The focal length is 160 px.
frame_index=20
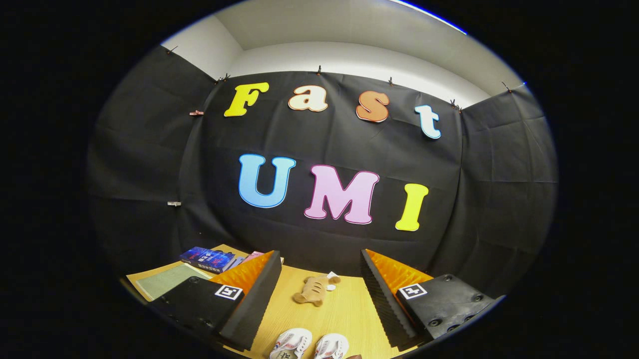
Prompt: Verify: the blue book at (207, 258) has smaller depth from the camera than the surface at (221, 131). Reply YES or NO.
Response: YES

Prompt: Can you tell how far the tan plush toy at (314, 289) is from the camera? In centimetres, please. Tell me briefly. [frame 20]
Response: 49.7 centimetres, roughly.

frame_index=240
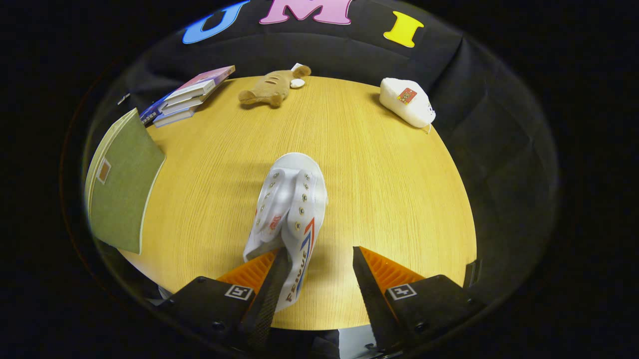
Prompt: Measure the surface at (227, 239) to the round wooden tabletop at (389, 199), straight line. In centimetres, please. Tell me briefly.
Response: About 26.7 centimetres.

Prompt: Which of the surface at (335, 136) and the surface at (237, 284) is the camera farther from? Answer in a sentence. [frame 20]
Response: The surface at (335, 136) is the more distant one.

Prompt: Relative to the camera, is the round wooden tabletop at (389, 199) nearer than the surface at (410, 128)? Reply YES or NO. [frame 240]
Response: YES

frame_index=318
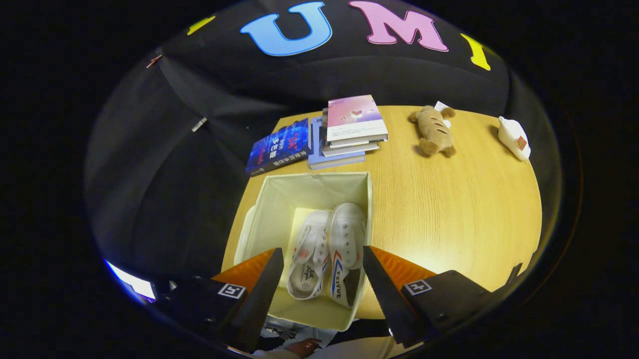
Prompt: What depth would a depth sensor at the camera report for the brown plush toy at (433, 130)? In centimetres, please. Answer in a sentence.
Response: Its depth is about 36.6 centimetres.

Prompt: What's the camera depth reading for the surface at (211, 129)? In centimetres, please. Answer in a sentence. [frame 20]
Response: The depth is 90.2 centimetres.

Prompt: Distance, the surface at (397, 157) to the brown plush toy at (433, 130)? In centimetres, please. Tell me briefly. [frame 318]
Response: Looks like 14.9 centimetres.

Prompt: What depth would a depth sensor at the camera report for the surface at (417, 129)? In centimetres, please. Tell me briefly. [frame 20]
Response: 80.8 centimetres, roughly.

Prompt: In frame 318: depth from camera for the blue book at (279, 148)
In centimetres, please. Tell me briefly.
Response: Estimated at 50.3 centimetres.

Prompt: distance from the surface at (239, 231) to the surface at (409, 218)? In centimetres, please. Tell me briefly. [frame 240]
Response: Estimated: 27.2 centimetres.

